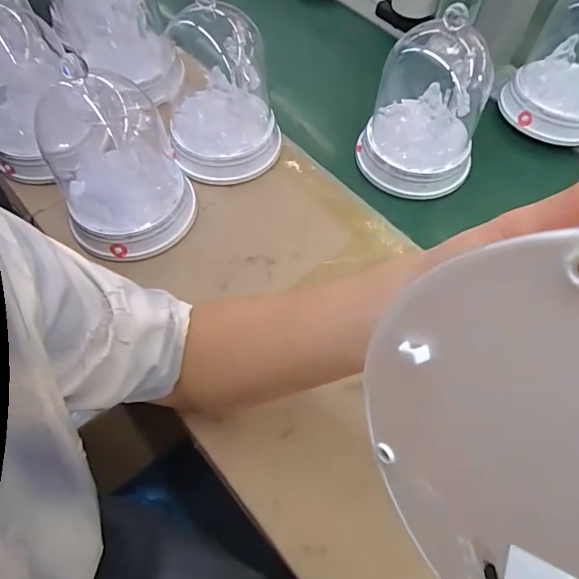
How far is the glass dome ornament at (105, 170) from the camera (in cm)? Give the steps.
Opposite edges: (69, 53), (150, 257)
Physical size ≈ 23.8 cm
Size in pixels = √((150 - 69)² + (257 - 53)²) = 219 px
Focal length ≈ 460 px
Distance from the camera = focal length × physical size / size in pixels = 460 × 23.8 / 219 = 50.0 cm
